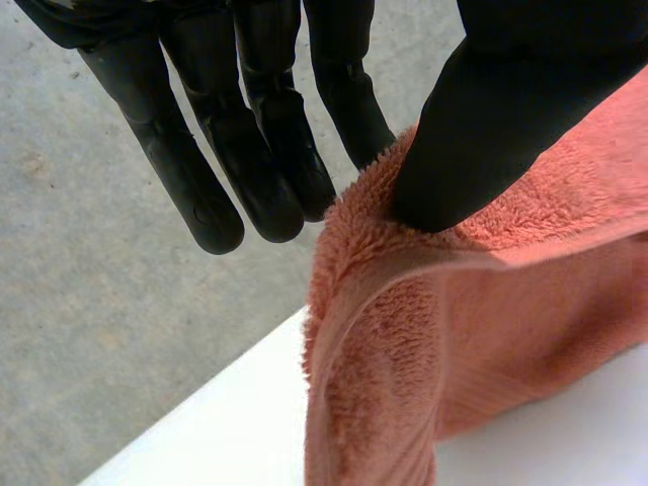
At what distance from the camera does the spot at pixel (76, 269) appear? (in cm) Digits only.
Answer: 57
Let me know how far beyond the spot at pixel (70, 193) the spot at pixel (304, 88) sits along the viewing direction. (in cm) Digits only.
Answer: 15
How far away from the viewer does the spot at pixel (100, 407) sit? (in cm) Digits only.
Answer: 59
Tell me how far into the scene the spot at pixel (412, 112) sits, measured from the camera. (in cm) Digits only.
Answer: 81
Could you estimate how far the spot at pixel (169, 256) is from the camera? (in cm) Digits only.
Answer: 62
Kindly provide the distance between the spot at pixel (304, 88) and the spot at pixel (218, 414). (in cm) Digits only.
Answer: 55
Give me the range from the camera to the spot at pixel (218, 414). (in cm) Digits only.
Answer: 53
